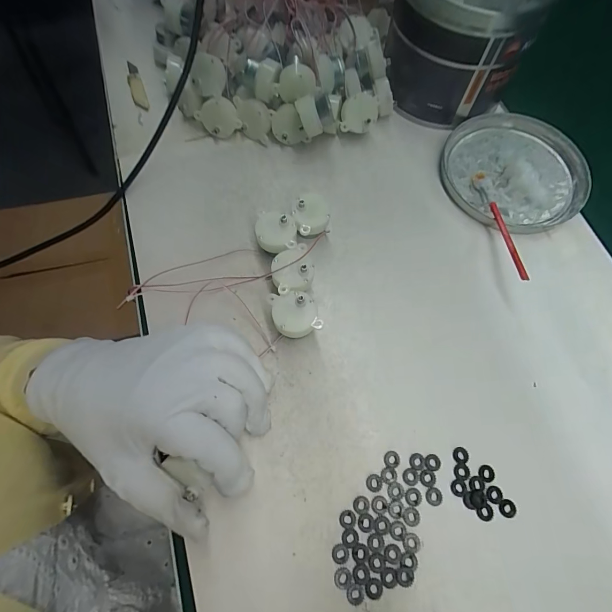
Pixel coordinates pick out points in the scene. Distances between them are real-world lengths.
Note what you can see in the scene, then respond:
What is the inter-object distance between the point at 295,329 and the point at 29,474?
7.42 inches

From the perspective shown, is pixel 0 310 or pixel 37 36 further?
pixel 37 36

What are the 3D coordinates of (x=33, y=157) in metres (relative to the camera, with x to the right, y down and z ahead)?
(-0.920, -0.504, 1.213)

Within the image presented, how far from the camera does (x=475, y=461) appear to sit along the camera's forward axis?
0.233m

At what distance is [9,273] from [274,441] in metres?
0.539

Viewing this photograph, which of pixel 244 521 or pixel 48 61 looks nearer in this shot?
pixel 244 521

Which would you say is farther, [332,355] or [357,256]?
[357,256]

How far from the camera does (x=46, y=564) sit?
212mm

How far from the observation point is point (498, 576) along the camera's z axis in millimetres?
209

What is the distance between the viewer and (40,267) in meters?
0.545

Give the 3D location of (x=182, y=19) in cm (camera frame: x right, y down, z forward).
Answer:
(-11.0, -25.6, 31.7)

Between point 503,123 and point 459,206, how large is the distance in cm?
11.4

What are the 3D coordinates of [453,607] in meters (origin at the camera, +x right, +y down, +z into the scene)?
(0.088, 0.178, 0.204)

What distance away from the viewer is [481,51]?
0.279 meters

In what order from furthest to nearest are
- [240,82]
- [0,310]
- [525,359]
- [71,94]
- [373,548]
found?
[71,94] → [0,310] → [240,82] → [525,359] → [373,548]

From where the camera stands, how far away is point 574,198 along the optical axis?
0.310m

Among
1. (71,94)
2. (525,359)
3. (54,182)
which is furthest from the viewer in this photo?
(54,182)

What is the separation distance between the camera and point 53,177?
3.976 feet

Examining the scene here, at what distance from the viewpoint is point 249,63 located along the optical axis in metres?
0.299

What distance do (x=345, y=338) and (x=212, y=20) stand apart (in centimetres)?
32.6

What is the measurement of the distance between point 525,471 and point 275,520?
0.554 feet

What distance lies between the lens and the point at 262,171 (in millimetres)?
320

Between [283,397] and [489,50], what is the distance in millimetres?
316
